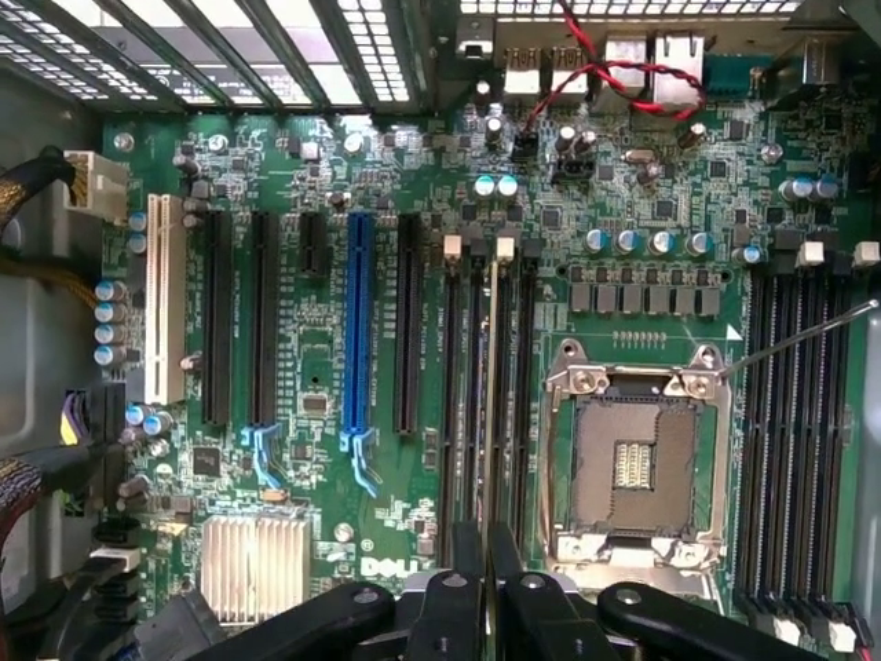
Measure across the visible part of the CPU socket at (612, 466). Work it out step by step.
Actual size ≈ 7.9 cm
Endpoints: (538, 463), (728, 472)
Apparent size = sqrt((728 - 538)^2 + (472 - 463)^2) = 190 px
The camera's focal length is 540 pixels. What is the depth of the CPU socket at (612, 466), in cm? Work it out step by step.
Distance = focal length * actual size / apparent size = 540 * 7.9 / 190 = 22.5 cm
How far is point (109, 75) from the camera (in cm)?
19.7
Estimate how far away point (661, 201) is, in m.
0.22
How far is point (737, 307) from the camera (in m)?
0.22
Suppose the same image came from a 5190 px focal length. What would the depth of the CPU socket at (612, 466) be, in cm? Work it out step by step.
Distance = focal length * actual size / apparent size = 5190 * 7.9 / 190 = 215.8 cm
